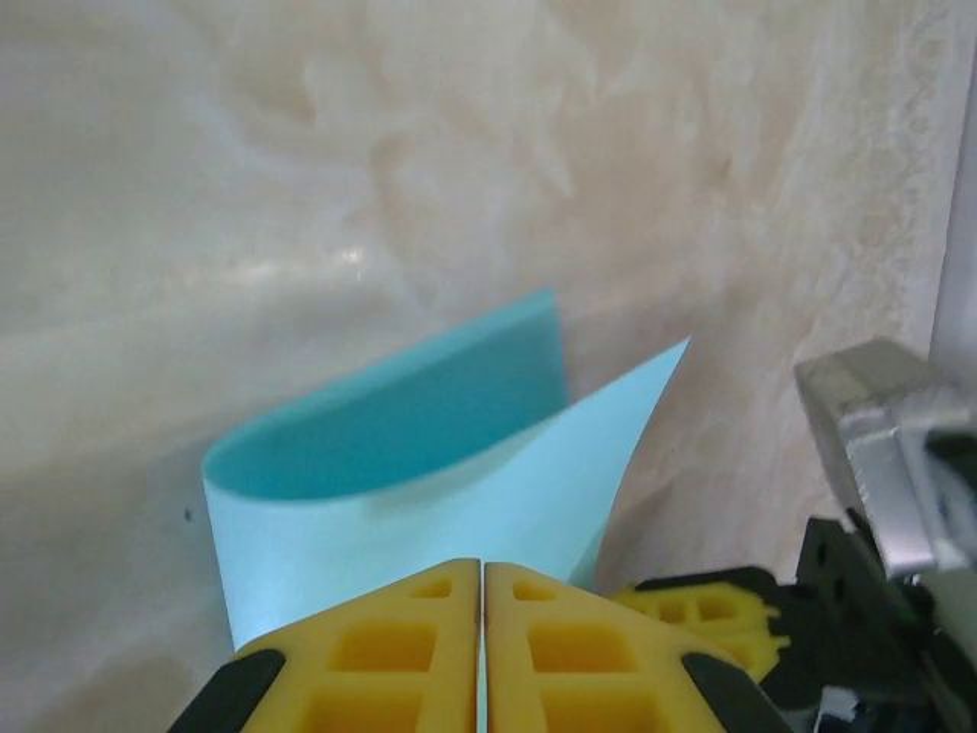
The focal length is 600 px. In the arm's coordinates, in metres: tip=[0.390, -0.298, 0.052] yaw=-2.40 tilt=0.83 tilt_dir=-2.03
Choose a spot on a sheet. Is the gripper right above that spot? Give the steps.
Sheet: at (428, 503)
Going straight down, the gripper lands at: (357, 522)
Error right in the image: about 0.017 m
Error up in the image: about -0.001 m
Image right, in the arm's axes = (cos(yaw), sin(yaw)) = (cos(-2.40), sin(-2.40)) = (-0.737, -0.675)
Image up, in the arm's axes = (-sin(yaw), cos(yaw)) = (0.675, -0.737)
Move = error right * image right + error up * image up = 0.017 * (-0.737, -0.675) + (-0.001) * (0.675, -0.737) = (-0.013, -0.011) m
Target = tip + move = (0.390, -0.298) + (-0.013, -0.011) = (0.377, -0.309) m
Distance to move = sqrt((-0.013)^2 + (-0.011)^2) = 0.017 m
Lined up (within 0.02 m)? 0.017 < 0.02, so yes
